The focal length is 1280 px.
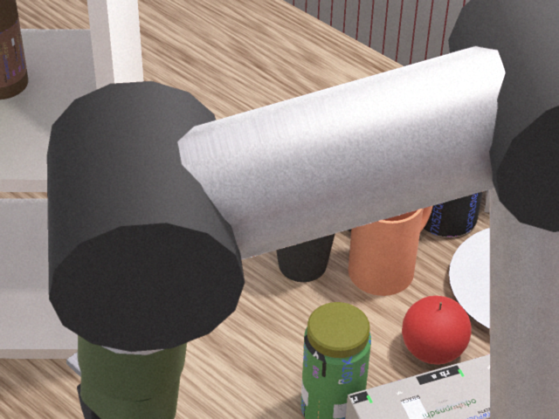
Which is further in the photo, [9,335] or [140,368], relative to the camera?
[9,335]

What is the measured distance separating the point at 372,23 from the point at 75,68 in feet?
2.69

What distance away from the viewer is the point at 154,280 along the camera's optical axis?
0.60 meters

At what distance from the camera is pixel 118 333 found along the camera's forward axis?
2.063 feet

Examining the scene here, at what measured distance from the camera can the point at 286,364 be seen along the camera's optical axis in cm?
133.3

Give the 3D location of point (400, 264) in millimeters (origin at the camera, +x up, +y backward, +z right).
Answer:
(-58, -1370, 129)

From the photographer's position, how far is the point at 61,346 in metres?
1.32

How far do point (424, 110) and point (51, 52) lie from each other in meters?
0.74

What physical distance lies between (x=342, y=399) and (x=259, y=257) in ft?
0.84

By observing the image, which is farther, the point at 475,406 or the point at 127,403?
the point at 475,406

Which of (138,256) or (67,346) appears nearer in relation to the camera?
(138,256)

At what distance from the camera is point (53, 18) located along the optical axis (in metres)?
1.74

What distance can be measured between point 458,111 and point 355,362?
2.031 ft

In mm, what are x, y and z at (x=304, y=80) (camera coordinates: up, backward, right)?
(166, -1656, 32)

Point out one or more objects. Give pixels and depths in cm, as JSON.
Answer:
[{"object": "jar", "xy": [334, 360], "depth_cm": 119.2}]

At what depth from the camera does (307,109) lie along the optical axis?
620 millimetres

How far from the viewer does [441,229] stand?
1.45 m

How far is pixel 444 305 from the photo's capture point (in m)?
1.31
